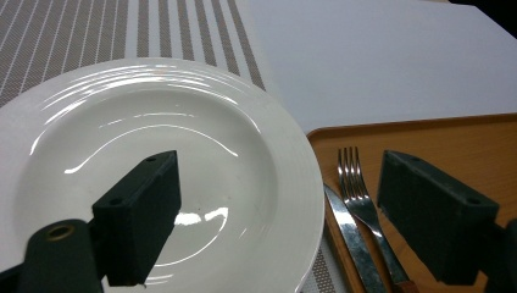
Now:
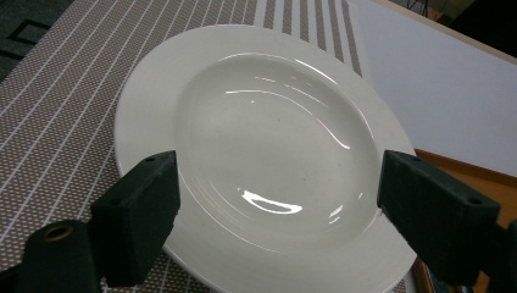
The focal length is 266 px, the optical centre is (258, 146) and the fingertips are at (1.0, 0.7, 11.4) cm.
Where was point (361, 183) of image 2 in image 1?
[262, 191]
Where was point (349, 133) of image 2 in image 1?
[238, 139]
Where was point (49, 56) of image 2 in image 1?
out of view
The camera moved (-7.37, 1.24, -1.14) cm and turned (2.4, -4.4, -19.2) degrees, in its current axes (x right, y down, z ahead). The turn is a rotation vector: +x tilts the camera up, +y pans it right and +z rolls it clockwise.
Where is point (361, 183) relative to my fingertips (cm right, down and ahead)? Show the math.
Same point in image 1: (262, 191)
Lens distortion: small
Corrected for the turn = (262, 191) rotated by (-2.4, 4.4, 19.2) degrees = (265, 205)
Shift in x = 265 - 361 = -96 px
Pixels from centre = 265 - 258 = 7 px
Depth = (focal length × move right - pixels from centre × move ahead) / shift = (266 × (-7.37) - 7 × (-1.14)) / (-96) = (-1960.42 - (-7.98)) / (-96) = -1952.44 / (-96) = 20.3 cm
Right of the camera = (x - centre x) × depth / focal length = (361 - 258) × 20.3 / 266 = 7.9 cm
Down from the camera = (y - centre y) × depth / focal length = (183 - 146) × 20.3 / 266 = 2.8 cm
Offset = (right, down, depth) - fingertips = (7.9, 2.8, 20.3) - (1.0, 0.7, 11.4) = (6.9, 2.1, 8.9) cm
Would the fingertips close on that exact spot? no
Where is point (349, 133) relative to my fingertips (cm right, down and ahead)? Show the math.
Same point in image 1: (238, 139)
Lens distortion: small
Corrected for the turn = (238, 139) rotated by (-2.4, 4.4, 19.2) degrees = (260, 147)
Shift in x = 260 - 349 = -89 px
Pixels from centre = 260 - 258 = 2 px
Depth = (focal length × move right - pixels from centre × move ahead) / shift = (266 × (-7.37) - 2 × (-1.14)) / (-89) = (-1960.42 - (-2.28)) / (-89) = -1958.14 / (-89) = 22.0 cm
Right of the camera = (x - centre x) × depth / focal length = (349 - 258) × 22.0 / 266 = 7.5 cm
Down from the camera = (y - centre y) × depth / focal length = (133 - 146) × 22.0 / 266 = -1.1 cm
Offset = (right, down, depth) - fingertips = (7.5, -1.1, 22.0) - (1.0, 0.7, 11.4) = (6.5, -1.8, 10.6) cm
Would the fingertips close on that exact spot? no
